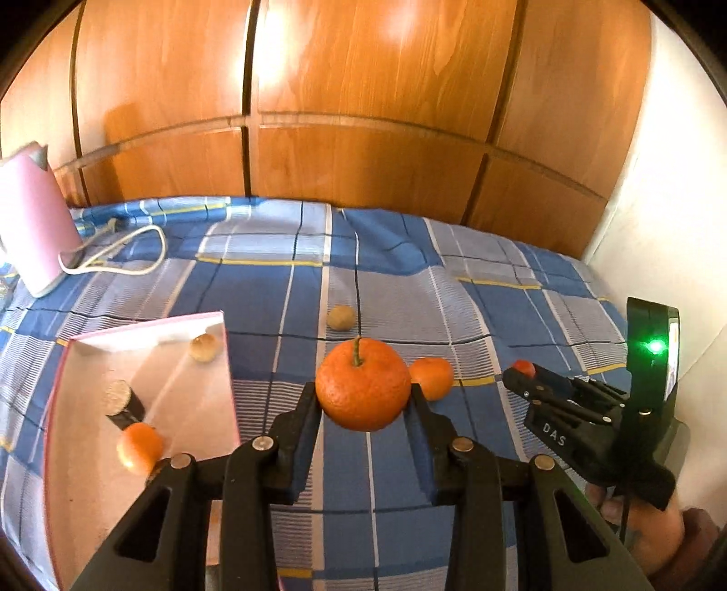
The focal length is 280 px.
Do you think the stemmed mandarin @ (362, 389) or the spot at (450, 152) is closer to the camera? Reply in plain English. Comparing the stemmed mandarin @ (362, 389) and the spot at (450, 152), the smaller distance from the camera belongs to the stemmed mandarin @ (362, 389).
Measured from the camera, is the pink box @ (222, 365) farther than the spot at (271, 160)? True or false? false
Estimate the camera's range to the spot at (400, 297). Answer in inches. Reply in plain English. The spot at (400, 297) has a depth from the camera of 12.4 in.
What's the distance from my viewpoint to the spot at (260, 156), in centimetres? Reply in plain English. From the viewpoint of this photo, the spot at (260, 156) is 35.9 cm away.
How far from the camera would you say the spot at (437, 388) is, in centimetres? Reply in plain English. Looking through the camera, the spot at (437, 388) is about 21.1 cm away.
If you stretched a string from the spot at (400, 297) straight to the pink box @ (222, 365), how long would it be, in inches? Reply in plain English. The estimated distance from the pink box @ (222, 365) to the spot at (400, 297) is 7.9 in.
